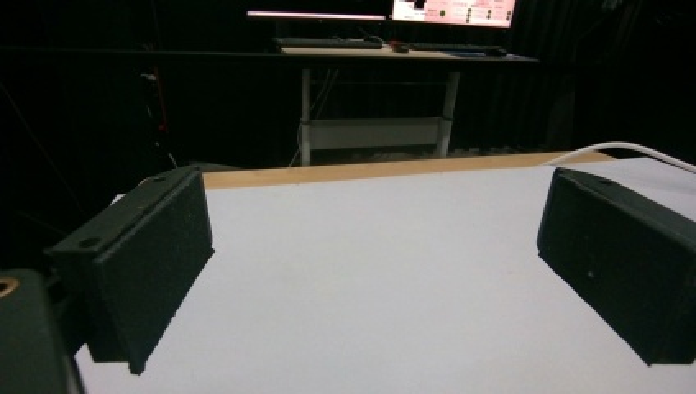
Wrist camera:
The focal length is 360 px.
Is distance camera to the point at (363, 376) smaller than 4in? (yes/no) no
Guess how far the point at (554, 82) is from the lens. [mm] The point at (554, 82) sits about 2569mm away.
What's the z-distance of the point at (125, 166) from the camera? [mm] Approximately 1305mm.
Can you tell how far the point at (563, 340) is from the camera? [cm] It's about 24.4cm away.
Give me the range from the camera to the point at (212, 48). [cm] Somewhere near 180.5cm.
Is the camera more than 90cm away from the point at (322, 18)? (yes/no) yes
